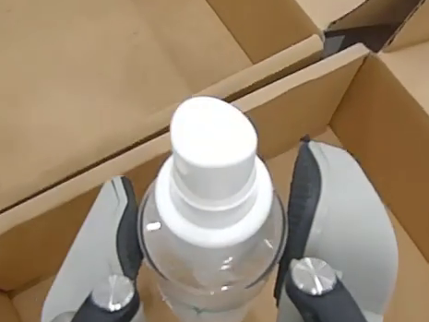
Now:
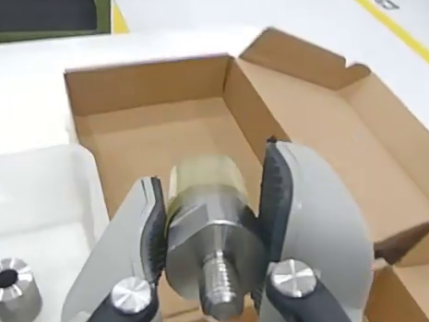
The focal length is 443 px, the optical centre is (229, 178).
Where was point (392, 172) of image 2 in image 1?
out of view
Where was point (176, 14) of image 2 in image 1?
out of view
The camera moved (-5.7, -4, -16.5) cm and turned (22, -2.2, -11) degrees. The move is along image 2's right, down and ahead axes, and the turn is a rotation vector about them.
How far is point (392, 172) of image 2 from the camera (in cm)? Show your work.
Match in image 1: out of view, so can't triangulate
Depth ≈ 55.9 cm
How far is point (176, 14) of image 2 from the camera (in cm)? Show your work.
Match in image 1: out of view, so can't triangulate
Depth ≈ 194.6 cm
